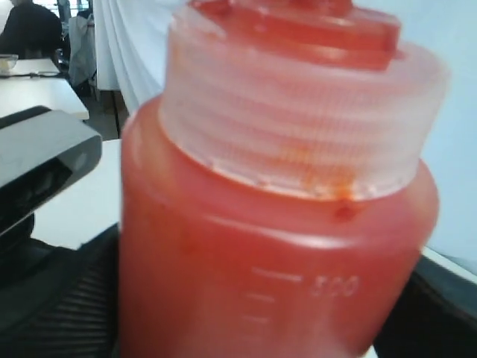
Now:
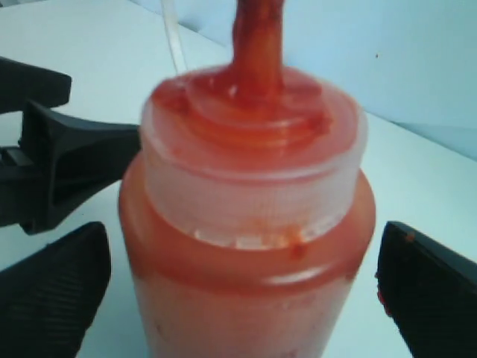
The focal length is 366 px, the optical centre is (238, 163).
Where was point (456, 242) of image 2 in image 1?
out of view
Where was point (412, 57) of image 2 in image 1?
[458, 211]
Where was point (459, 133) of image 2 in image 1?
out of view
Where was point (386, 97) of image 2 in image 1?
[441, 241]
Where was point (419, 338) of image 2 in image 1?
on the gripper
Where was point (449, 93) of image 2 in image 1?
out of view
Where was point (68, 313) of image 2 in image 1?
on the gripper
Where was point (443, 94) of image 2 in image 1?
out of view
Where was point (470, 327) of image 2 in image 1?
on the gripper
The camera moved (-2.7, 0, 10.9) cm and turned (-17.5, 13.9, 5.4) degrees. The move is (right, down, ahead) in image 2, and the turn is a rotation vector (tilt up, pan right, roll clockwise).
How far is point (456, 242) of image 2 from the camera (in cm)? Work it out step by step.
In image 1: out of view, so can't triangulate
Estimated depth ≈ 25.9 cm
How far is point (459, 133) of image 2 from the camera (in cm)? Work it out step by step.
In image 1: out of view, so can't triangulate
Estimated depth ≈ 35.9 cm
